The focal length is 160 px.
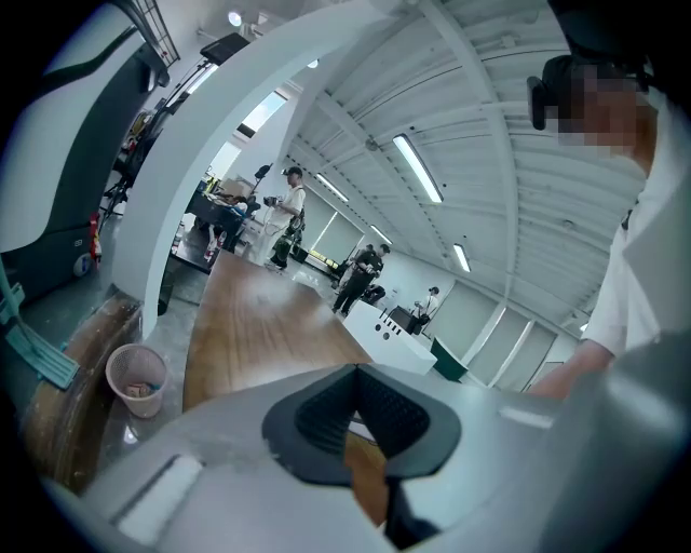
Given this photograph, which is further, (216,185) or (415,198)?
(415,198)

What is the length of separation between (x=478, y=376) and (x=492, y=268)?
2.75m

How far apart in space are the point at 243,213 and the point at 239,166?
15.145 feet

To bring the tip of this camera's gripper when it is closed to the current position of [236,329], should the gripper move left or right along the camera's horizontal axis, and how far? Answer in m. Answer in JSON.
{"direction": "left", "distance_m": 0.279}

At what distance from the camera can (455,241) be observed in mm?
3454

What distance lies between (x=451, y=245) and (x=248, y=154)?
6.35 meters

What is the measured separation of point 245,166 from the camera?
3.85 m

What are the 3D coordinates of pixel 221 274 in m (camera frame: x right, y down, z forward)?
(-0.452, -0.019, 0.488)

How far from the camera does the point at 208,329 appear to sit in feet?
0.89

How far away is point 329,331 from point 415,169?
2267 millimetres

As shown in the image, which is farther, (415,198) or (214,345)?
(415,198)

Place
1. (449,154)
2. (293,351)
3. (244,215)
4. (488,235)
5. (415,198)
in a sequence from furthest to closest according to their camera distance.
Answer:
(415,198)
(488,235)
(449,154)
(244,215)
(293,351)

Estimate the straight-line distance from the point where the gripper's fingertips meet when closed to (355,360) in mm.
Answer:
508

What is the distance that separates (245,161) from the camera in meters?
3.77

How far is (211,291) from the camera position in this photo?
1.241 feet

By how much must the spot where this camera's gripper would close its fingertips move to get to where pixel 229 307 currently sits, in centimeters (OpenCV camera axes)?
(-33.7, 2.0, 27.2)

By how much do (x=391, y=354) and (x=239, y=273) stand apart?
6.795ft

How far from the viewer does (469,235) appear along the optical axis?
2.90 meters

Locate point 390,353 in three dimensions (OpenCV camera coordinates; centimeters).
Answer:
(54.0, 99.9, 207.7)

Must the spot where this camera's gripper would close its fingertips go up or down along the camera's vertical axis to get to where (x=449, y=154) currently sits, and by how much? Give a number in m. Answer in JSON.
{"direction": "up", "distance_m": 1.664}

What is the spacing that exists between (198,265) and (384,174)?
2970 millimetres

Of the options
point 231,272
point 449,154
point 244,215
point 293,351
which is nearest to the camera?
point 293,351

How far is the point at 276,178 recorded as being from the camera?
4393 millimetres

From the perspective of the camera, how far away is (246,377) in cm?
24.8

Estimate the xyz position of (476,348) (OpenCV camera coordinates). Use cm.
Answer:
(330.9, 178.8, 347.7)

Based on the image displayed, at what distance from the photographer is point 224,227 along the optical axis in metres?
0.99

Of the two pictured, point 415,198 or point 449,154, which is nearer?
point 449,154
